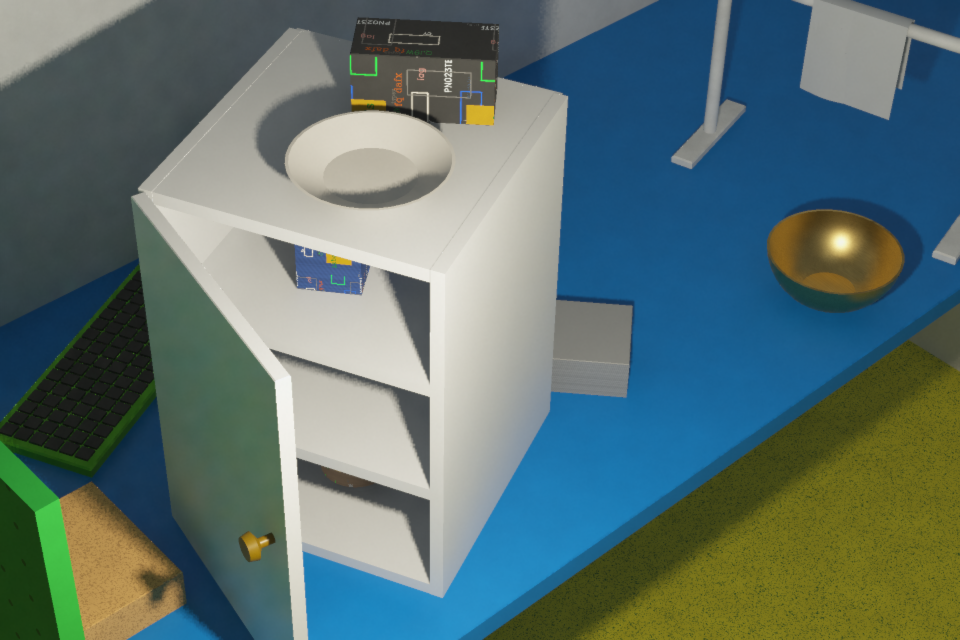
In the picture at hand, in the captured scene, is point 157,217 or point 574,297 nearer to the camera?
point 157,217

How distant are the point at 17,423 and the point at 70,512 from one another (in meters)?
0.186

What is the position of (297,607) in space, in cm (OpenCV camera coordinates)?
(-16.4, 25.9, 168.4)

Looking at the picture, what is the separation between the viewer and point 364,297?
1793mm

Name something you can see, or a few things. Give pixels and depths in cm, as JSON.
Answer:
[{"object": "plate", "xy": [370, 160], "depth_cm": 172.5}, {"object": "bowl", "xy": [834, 259], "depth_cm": 228.8}]

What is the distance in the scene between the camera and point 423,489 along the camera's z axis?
1792mm

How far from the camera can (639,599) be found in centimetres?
280.6

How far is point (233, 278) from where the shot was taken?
5.941 ft

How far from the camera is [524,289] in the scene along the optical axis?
6.095 feet

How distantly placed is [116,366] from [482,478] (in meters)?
0.475

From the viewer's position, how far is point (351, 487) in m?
1.977

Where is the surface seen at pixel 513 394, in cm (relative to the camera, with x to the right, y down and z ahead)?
(3.5, 7.7, 192.6)

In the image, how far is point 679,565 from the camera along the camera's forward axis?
2.859 metres

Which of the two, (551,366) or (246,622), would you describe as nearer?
(246,622)

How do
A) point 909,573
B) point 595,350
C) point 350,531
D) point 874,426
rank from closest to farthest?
1. point 350,531
2. point 595,350
3. point 909,573
4. point 874,426

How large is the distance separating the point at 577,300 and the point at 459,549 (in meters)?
0.452

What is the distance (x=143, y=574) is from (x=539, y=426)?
477 mm

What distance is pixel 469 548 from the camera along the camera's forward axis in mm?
1927
